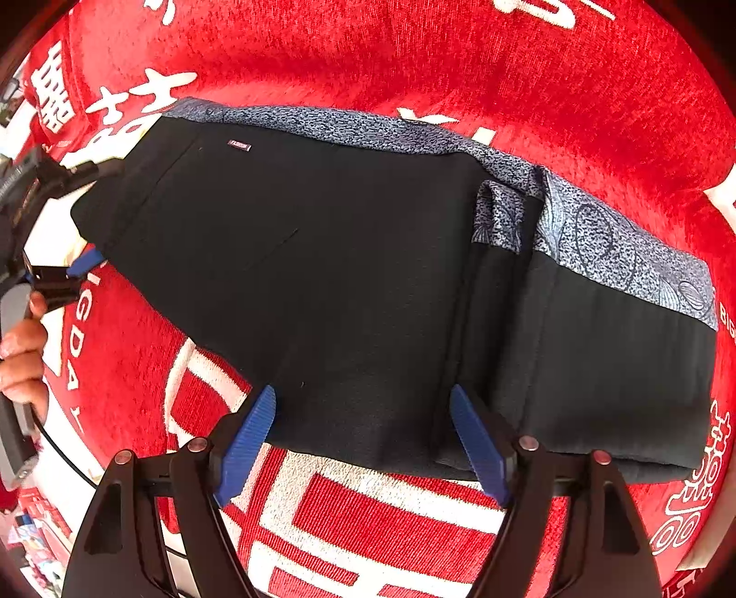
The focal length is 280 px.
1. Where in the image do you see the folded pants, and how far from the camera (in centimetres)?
(350, 276), 15 centimeters
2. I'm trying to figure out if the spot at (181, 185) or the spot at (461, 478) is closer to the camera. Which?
The spot at (461, 478).
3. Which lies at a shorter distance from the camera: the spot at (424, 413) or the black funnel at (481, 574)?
No black funnel in view.
